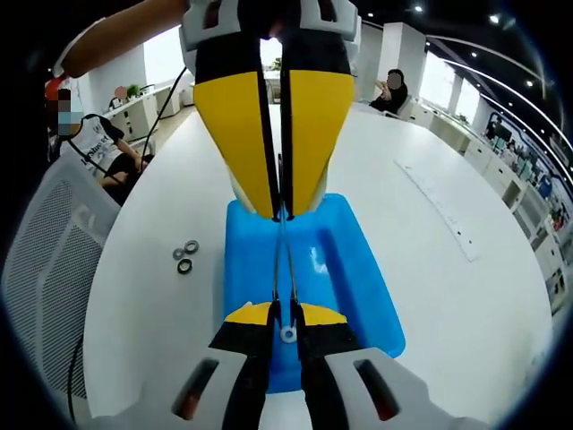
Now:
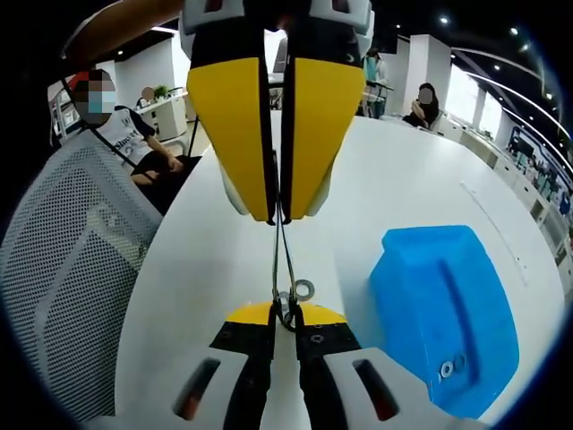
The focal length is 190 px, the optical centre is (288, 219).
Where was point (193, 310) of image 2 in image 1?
[131, 264]
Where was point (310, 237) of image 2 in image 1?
[206, 213]
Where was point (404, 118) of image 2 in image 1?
[371, 104]
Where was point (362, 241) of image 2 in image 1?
hidden
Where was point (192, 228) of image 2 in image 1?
[137, 214]
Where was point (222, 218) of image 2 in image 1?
[155, 205]
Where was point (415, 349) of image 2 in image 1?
[232, 288]
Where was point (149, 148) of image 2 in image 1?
[119, 151]
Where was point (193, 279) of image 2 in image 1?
[133, 245]
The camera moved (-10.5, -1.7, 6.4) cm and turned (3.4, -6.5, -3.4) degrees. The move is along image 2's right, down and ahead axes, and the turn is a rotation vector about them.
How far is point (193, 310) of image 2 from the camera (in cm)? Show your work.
Match in image 1: (131, 264)
Lens distortion: too large to triangulate
Depth ≈ 12.7 cm
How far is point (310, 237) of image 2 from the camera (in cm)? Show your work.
Match in image 1: (206, 213)
Lens distortion: too large to triangulate
Depth ≈ 18.8 cm
